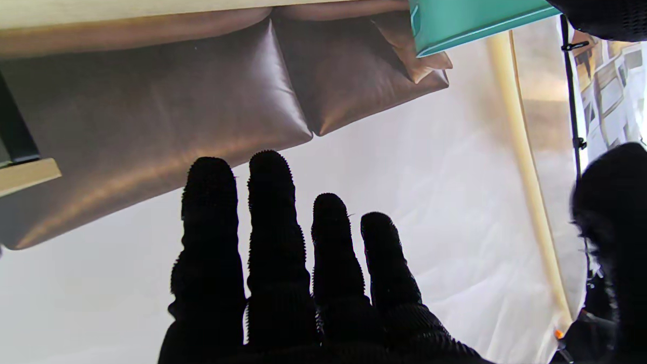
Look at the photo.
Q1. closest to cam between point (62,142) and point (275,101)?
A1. point (62,142)

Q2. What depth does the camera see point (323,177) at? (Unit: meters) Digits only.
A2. 0.509

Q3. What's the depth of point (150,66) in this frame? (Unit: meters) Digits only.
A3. 0.379

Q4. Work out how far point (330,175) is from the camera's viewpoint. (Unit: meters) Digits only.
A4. 0.516

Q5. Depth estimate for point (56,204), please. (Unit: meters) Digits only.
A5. 0.334

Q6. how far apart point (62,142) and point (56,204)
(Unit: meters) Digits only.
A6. 0.070

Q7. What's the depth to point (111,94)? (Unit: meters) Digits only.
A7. 0.357

